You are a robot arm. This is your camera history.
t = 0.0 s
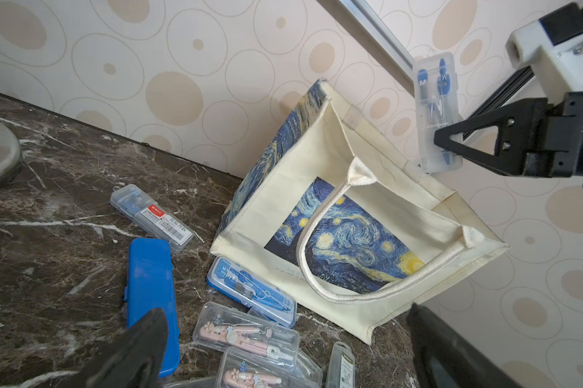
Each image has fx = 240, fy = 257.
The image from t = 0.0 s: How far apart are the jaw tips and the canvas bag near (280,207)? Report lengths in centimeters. Around 25.5 centimeters.
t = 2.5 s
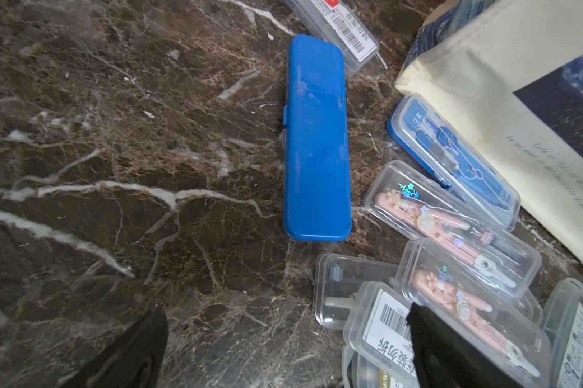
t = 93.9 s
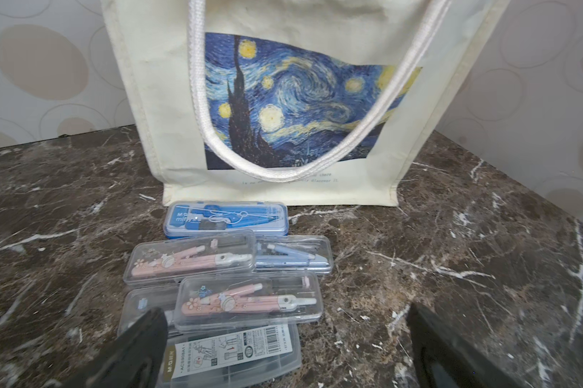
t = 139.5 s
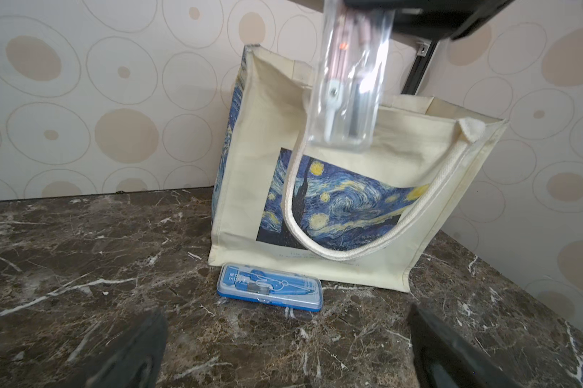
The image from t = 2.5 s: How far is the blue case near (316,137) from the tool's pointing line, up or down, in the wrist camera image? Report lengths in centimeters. 3.4 centimeters up.
